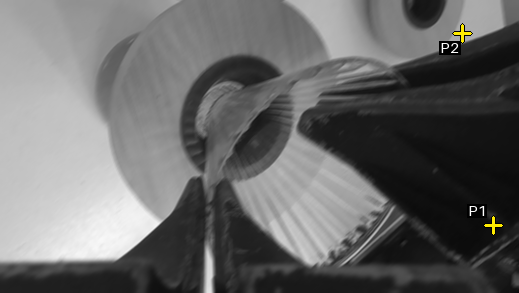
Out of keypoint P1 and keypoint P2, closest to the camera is keypoint P1.
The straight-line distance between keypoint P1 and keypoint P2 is 0.411m.
